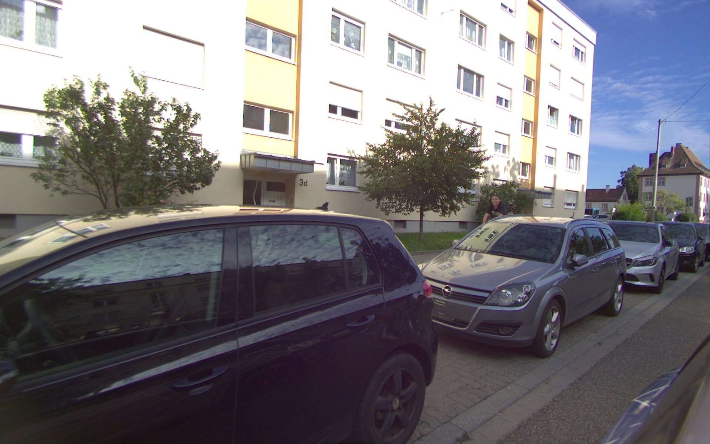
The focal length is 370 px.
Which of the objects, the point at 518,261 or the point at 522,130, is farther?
the point at 522,130

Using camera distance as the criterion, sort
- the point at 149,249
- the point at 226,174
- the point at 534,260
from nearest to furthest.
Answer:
the point at 149,249 < the point at 534,260 < the point at 226,174

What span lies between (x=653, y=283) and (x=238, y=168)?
11433mm

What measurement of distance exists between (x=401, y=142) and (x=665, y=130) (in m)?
34.5

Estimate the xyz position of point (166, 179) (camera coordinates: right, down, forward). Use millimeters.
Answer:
(-4501, -895, 8979)

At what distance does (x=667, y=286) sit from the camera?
8.27 metres

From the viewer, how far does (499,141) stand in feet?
74.4

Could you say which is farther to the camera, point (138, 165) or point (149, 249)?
point (138, 165)

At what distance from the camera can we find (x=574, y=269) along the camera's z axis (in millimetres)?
4374

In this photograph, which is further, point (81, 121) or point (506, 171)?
point (506, 171)

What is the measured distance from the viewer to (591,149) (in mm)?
29884

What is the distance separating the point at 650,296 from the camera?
7171 millimetres

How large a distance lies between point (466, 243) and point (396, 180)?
22.2 ft

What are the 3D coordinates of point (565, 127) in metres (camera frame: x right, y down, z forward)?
(15.90, -6.42, 27.05)

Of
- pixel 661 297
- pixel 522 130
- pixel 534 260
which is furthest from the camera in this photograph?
pixel 522 130

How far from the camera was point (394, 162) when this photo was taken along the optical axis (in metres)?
13.5

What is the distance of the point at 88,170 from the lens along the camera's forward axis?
8310mm

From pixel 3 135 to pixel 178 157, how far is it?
4.37 meters

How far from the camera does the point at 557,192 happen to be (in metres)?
23.9

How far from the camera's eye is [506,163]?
880 inches

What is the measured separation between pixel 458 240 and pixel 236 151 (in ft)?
29.4

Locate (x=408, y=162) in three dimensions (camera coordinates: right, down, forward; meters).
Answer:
(1.74, -1.61, 11.05)

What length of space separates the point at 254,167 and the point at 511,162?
54.7 ft
